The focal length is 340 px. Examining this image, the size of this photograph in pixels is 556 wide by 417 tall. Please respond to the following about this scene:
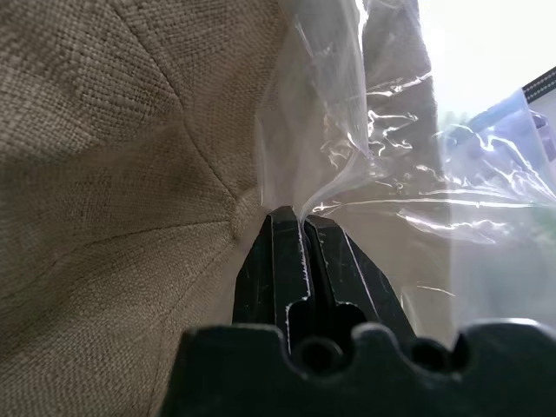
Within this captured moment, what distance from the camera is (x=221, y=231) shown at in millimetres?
135

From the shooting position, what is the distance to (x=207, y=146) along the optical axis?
0.117 m

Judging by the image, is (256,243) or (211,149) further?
(211,149)

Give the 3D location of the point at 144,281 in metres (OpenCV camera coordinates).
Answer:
(-0.043, 0.024, 0.113)

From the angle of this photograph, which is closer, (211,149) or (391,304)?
(391,304)

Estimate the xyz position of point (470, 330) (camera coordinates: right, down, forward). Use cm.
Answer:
(3.2, 2.0, 5.6)

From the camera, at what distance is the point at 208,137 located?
0.115 meters

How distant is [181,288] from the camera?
12.5 cm

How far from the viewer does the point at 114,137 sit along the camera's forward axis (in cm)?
8.0

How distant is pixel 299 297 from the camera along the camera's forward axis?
63mm

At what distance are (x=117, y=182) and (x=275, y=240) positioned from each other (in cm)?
4.8

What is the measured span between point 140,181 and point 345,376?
77mm

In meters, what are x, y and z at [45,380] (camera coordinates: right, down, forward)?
(-0.060, 0.045, 0.089)

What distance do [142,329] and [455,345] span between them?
0.093 metres

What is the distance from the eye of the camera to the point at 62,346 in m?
0.093

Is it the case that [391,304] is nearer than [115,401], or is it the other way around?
[391,304]

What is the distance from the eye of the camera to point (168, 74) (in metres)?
0.079

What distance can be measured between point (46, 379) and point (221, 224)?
7.2 centimetres

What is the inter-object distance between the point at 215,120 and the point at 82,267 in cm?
6.0

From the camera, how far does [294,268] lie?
0.226 feet

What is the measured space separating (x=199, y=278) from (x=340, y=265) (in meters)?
0.074
